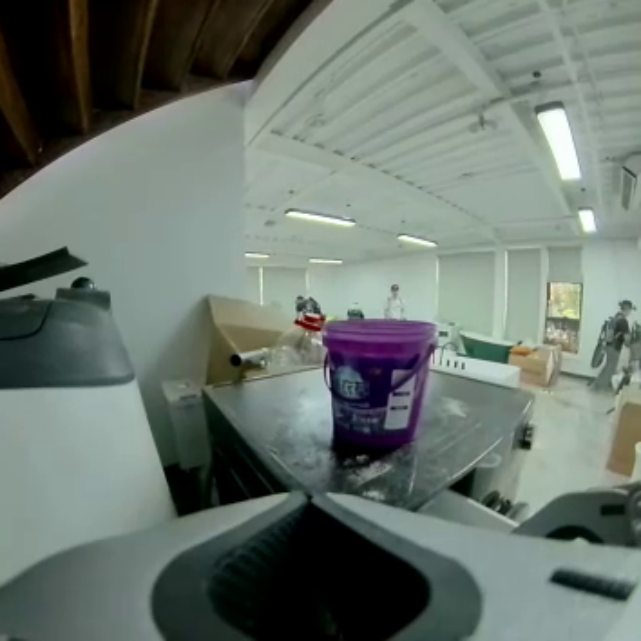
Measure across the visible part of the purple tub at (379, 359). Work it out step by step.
Real size ≈ 12.7 cm
Edges: (328, 383), (424, 383)
Apparent size = 424 − 328 = 96 px
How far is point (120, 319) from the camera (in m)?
1.202
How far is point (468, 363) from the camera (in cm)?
294.8
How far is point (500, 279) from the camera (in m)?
4.602
